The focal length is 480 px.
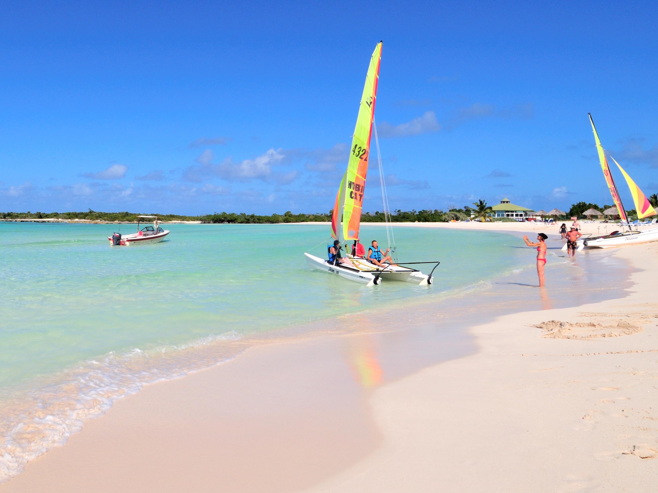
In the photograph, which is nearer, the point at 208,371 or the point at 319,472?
the point at 319,472

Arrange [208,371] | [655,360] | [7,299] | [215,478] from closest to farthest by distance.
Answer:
[215,478]
[655,360]
[208,371]
[7,299]

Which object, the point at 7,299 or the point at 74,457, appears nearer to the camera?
the point at 74,457

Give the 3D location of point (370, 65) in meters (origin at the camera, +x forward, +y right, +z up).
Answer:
(15.52, 1.33, 5.82)

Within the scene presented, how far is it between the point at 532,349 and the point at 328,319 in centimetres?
465

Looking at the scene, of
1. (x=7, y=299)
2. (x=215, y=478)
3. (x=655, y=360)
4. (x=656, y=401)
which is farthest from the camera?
(x=7, y=299)

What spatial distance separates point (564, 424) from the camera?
12.9 ft

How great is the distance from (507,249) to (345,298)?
20.4 m

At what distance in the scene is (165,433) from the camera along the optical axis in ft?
14.3

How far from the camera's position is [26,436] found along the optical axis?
4.45 meters

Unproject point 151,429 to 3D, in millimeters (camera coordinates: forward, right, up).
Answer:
(4479, -1635, -1687)

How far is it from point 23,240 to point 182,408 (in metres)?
51.6

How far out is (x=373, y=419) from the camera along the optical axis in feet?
14.7

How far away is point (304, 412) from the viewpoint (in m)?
4.75

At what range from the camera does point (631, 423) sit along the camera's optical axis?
3.78 m

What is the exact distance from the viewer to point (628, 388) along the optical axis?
4545mm

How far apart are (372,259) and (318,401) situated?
1106 cm

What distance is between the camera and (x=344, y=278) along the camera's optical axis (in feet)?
54.7

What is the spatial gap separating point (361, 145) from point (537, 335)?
9.86 m

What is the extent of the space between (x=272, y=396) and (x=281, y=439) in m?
1.16

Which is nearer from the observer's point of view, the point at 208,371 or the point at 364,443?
the point at 364,443

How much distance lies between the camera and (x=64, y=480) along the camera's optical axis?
142 inches

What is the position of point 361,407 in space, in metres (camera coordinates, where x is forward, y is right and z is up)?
(4.80, 0.33, -1.60)
